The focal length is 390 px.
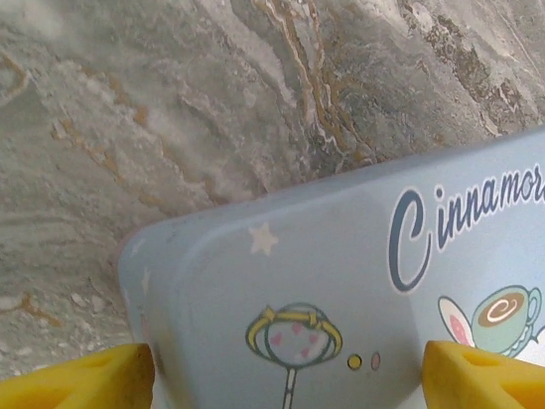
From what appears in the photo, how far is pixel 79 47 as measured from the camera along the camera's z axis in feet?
0.402

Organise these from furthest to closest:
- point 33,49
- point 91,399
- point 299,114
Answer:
point 299,114, point 33,49, point 91,399

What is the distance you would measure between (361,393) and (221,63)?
0.122m

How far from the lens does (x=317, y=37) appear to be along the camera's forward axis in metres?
0.174

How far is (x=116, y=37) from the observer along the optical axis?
12.9 centimetres

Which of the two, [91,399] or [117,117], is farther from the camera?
[117,117]

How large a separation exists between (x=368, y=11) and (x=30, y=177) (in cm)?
16.5

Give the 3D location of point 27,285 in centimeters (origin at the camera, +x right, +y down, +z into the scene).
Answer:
(-7.3, 2.4, 11.4)

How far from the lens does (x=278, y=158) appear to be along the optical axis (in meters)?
0.162

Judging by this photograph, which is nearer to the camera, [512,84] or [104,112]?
[104,112]

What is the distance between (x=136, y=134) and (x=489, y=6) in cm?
24.0

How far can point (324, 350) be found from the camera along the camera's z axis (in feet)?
0.251

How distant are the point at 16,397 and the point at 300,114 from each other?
137mm

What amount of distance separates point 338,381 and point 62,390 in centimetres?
5.3

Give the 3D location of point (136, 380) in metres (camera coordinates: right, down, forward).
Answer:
(-0.030, 0.039, 0.084)

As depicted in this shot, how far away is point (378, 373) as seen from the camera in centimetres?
8.5

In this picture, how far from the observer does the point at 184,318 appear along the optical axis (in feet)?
0.206

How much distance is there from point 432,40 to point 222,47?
13.1 centimetres

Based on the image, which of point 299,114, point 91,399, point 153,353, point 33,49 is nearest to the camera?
point 91,399

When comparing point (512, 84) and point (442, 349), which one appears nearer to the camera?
point (442, 349)

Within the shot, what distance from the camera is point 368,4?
0.627 ft

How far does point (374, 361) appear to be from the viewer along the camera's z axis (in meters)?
0.084

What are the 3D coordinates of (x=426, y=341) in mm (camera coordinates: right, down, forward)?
(38, 34, 94)
